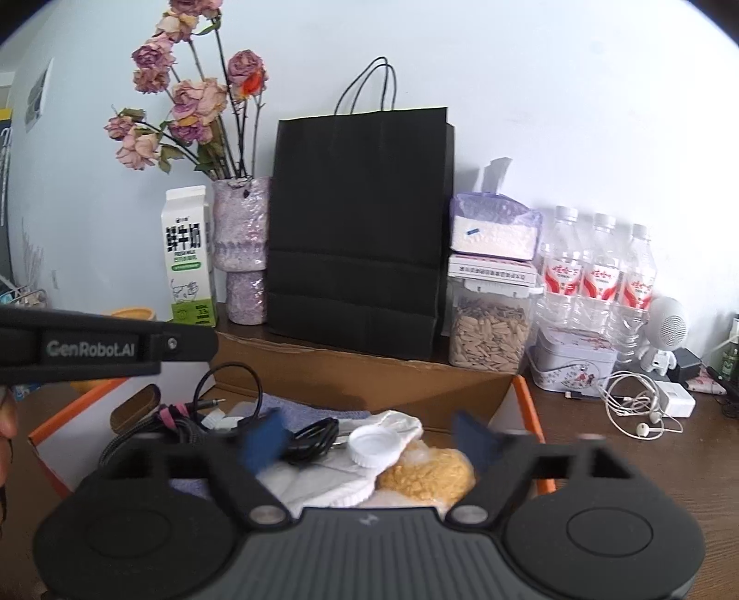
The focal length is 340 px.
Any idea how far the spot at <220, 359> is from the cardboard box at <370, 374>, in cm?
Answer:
Approximately 16.7 centimeters
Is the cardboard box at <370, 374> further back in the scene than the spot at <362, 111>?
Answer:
No
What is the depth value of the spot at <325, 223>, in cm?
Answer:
Approximately 44.5 centimeters
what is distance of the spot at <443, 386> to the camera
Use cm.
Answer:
Approximately 29.3 centimeters
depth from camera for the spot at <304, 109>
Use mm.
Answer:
Approximately 489 millimeters
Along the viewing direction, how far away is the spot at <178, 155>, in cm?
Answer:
Approximately 43.5 centimeters
